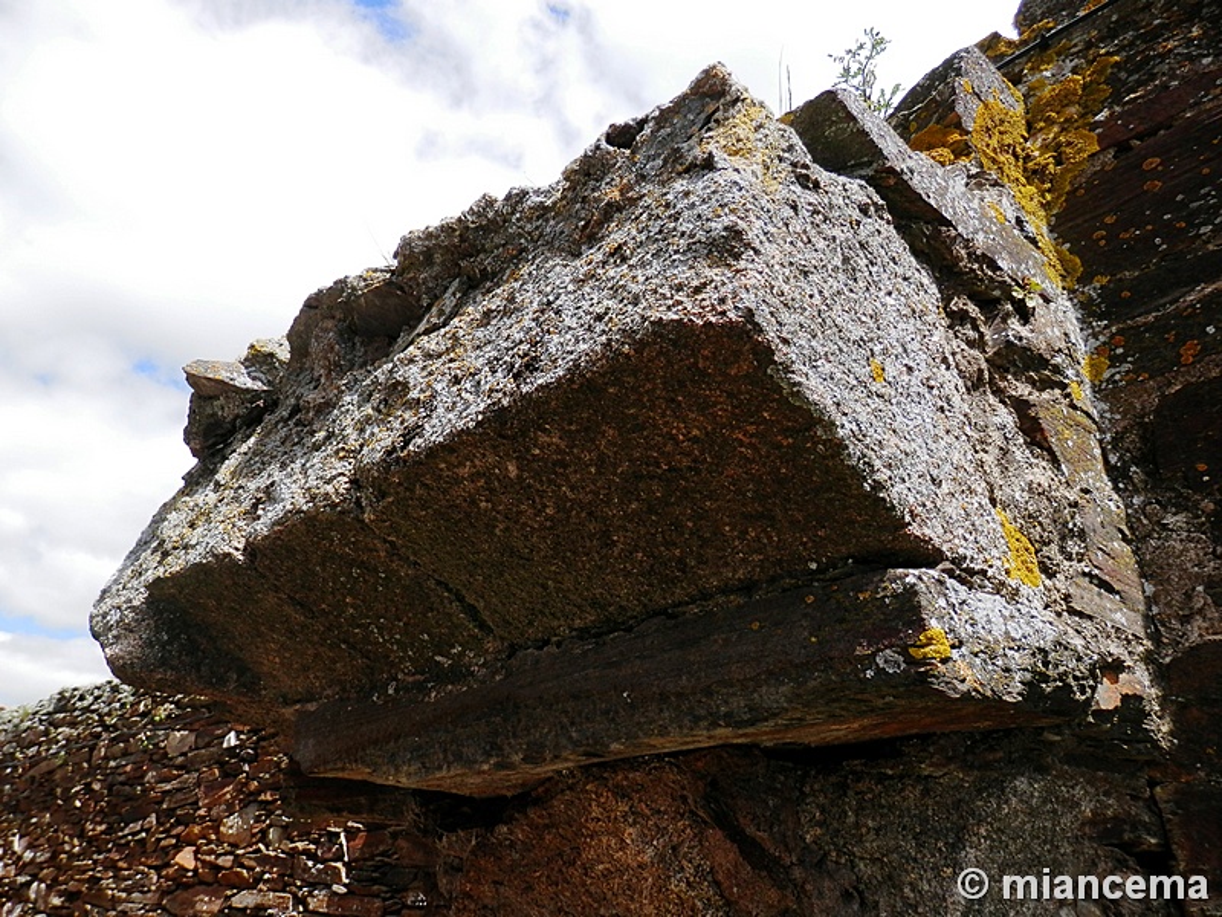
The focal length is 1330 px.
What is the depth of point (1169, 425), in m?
1.56
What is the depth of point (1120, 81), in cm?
180.2
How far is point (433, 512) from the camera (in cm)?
145.3
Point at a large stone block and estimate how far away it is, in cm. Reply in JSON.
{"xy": [643, 473], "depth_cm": 132.1}
